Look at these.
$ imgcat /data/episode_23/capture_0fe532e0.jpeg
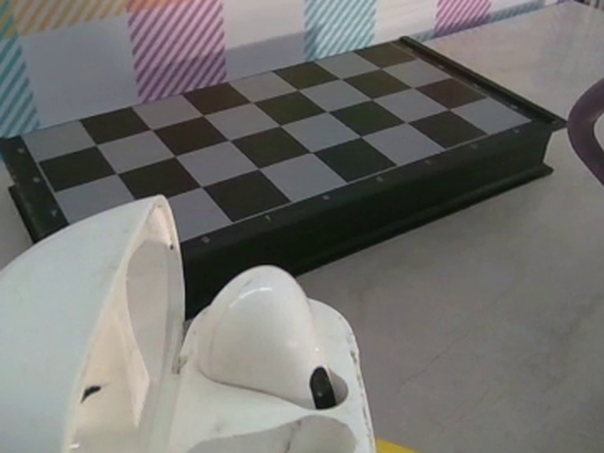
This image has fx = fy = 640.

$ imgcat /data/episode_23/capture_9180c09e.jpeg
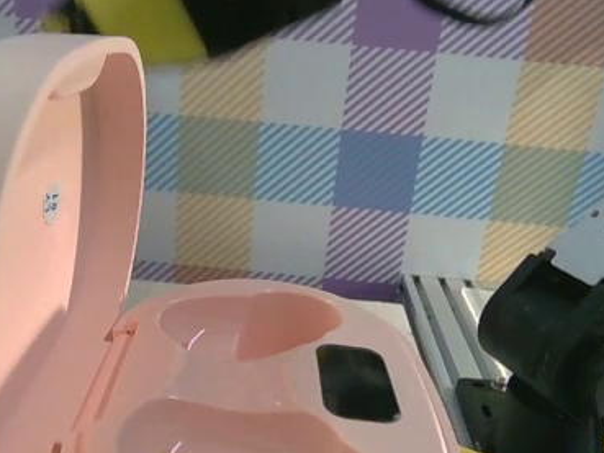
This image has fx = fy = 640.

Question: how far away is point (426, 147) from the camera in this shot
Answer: approx. 0.705m

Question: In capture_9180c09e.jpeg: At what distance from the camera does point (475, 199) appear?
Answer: approx. 0.725m

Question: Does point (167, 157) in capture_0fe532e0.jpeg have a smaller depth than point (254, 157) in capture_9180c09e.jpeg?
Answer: yes

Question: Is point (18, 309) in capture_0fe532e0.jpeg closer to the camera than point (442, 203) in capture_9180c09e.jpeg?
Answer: yes

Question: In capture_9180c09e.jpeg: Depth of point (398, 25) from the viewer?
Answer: approx. 0.661m

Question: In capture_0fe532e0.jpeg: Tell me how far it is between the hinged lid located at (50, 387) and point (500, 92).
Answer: approx. 0.494m

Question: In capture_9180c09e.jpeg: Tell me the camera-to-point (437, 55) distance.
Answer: approx. 0.672m

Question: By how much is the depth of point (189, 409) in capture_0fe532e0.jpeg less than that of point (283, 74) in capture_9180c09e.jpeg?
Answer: 0.611m

